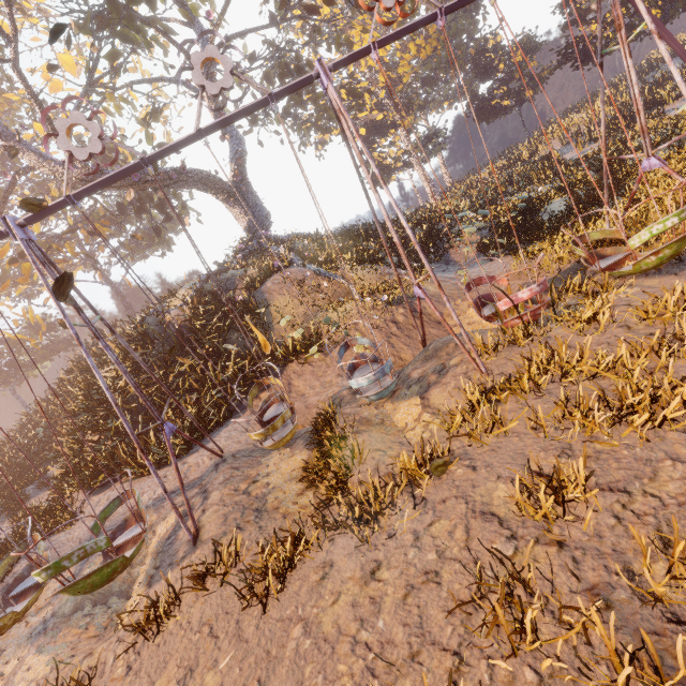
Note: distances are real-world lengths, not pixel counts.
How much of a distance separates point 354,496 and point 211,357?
29.8ft

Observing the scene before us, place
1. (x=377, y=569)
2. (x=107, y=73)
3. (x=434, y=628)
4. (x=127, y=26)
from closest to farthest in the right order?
(x=434, y=628)
(x=377, y=569)
(x=127, y=26)
(x=107, y=73)

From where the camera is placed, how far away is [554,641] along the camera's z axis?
100 inches

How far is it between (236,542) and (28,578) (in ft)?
20.6

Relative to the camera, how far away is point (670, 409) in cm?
354

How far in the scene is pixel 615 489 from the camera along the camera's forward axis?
3.41 m

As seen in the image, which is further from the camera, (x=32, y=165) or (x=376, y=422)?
(x=32, y=165)

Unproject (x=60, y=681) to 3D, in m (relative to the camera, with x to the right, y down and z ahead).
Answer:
(-3.81, 4.56, 4.63)

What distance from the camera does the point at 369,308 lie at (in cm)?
1184

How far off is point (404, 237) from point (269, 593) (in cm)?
1710

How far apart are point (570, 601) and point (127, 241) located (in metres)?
53.6

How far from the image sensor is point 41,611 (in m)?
7.04

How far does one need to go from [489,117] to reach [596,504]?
44612 mm

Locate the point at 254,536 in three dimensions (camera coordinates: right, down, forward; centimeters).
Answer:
(-148, 323, 573)

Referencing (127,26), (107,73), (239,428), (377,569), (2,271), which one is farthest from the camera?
(2,271)

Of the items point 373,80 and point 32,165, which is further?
point 373,80

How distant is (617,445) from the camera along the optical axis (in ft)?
12.4

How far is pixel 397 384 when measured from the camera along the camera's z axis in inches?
330

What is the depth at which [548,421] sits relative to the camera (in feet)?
15.1

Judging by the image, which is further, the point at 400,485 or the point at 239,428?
the point at 239,428

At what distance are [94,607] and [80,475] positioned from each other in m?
6.18

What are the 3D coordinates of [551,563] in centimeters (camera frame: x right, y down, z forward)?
(188, 199, 310)

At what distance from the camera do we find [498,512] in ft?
12.4
